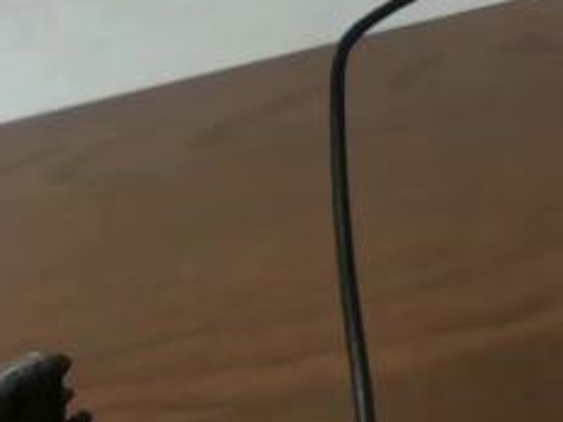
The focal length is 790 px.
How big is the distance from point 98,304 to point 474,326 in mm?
204

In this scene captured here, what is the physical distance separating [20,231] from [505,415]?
0.347 m

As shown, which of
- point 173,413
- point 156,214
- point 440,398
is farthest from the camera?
point 156,214

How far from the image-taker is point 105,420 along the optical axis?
14.41 inches

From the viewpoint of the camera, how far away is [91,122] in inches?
25.03

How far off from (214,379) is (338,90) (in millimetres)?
244

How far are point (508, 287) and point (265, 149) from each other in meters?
0.217

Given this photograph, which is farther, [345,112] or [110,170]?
[110,170]

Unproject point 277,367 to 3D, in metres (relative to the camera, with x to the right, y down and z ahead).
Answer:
(0.001, 0.067, 0.354)

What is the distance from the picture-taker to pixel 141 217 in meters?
0.495

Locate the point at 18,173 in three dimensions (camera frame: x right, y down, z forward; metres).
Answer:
(-0.181, -0.029, 0.604)

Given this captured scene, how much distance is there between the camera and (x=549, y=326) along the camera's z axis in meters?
0.315

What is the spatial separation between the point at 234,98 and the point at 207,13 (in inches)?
2.98

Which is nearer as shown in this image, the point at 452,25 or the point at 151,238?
the point at 151,238

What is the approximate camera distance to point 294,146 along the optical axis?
50.4 centimetres

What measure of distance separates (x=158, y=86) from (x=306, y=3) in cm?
13.8

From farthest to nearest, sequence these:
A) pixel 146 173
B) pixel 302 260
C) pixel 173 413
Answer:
pixel 146 173 → pixel 302 260 → pixel 173 413

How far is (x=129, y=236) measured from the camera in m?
0.482

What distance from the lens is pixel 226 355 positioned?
14.64 inches

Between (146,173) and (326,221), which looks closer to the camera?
(326,221)

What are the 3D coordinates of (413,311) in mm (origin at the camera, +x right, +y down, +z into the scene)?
(60, 44, 351)

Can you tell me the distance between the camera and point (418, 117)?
485mm

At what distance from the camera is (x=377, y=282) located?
37.4cm
